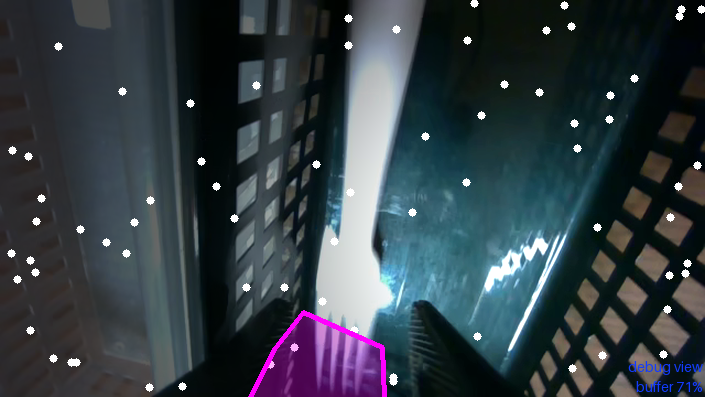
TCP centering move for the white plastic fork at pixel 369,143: right 0.7 centimeters / up 3.3 centimeters
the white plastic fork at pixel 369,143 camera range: 13.5 centimeters
